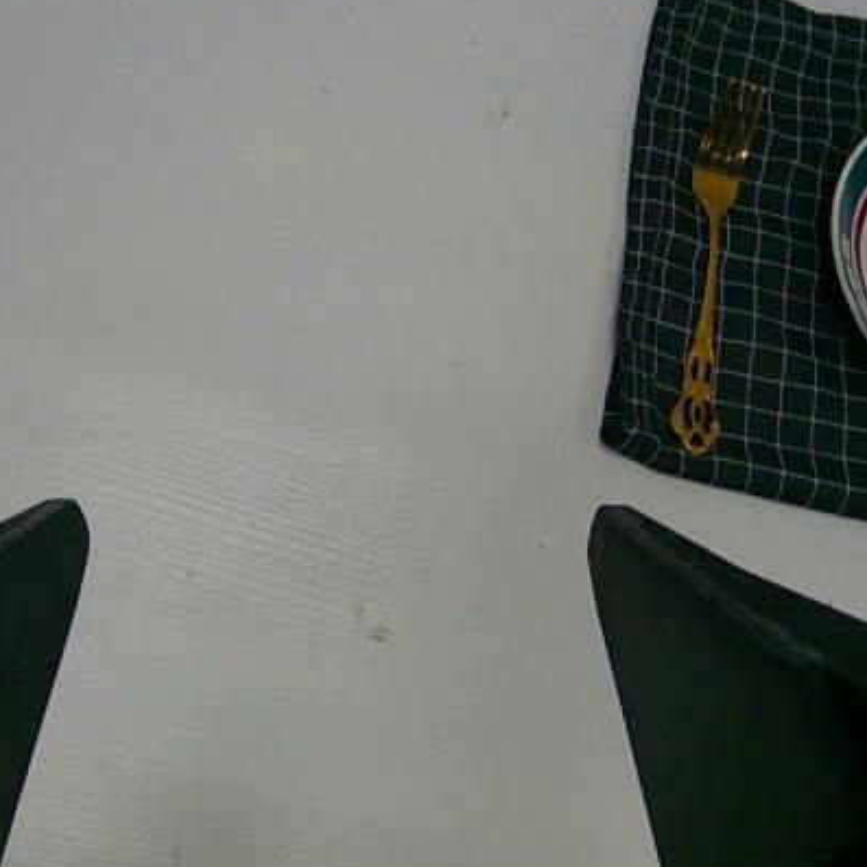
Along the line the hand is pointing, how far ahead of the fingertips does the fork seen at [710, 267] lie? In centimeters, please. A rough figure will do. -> 25 centimeters
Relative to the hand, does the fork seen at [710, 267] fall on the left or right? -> Right
